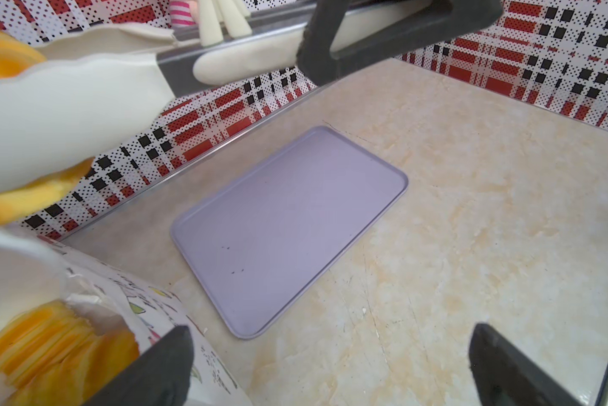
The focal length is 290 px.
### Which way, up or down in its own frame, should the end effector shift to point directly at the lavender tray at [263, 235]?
down

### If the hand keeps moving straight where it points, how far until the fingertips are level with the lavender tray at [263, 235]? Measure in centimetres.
32.9 cm

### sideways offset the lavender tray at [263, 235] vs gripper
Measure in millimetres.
110 mm to the left

